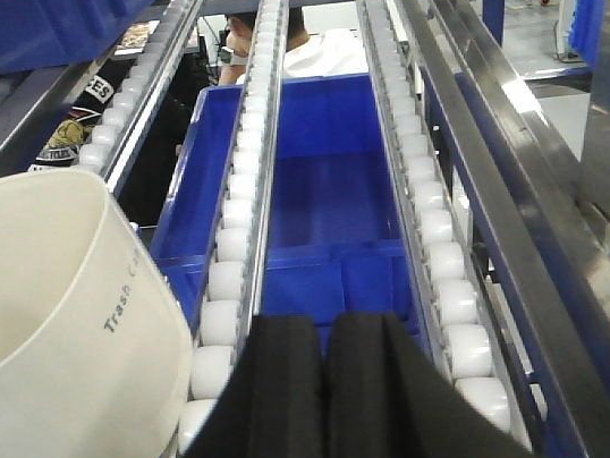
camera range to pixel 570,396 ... 29.5 cm
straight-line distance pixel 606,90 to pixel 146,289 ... 26.3 cm
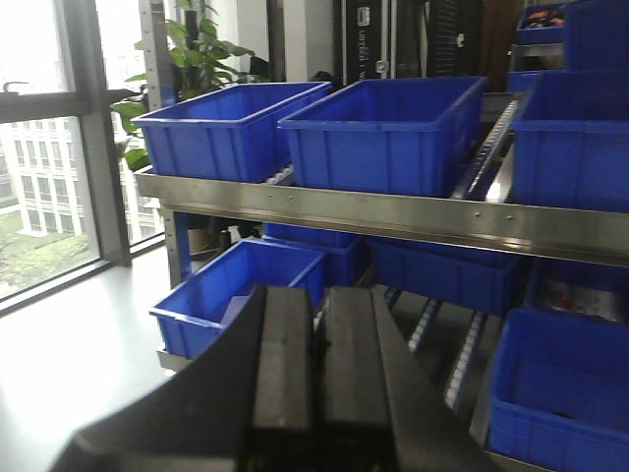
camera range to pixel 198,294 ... 153.8 cm
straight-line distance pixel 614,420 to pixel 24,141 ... 244.0 cm
